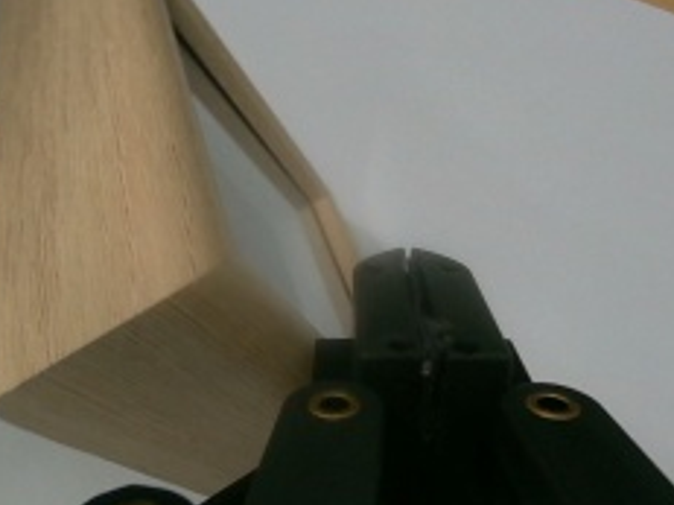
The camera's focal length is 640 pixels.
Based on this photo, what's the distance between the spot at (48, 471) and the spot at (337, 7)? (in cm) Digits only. 27
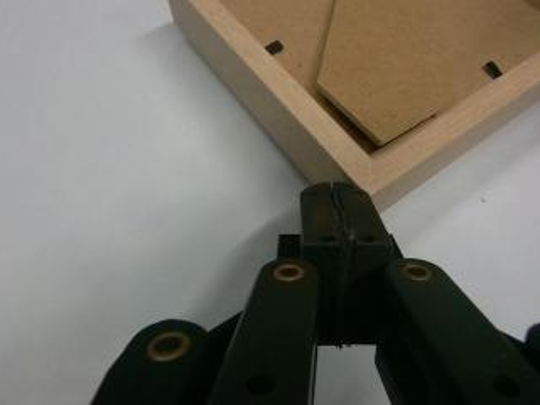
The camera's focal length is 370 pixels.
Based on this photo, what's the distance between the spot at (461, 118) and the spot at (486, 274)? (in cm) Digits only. 5
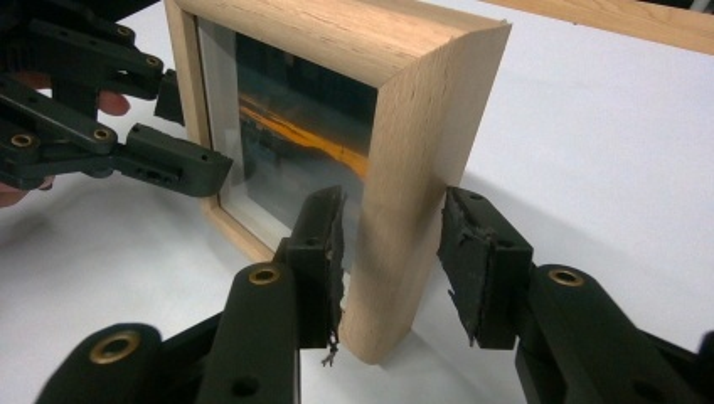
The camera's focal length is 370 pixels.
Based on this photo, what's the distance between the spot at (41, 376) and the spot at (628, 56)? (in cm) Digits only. 38
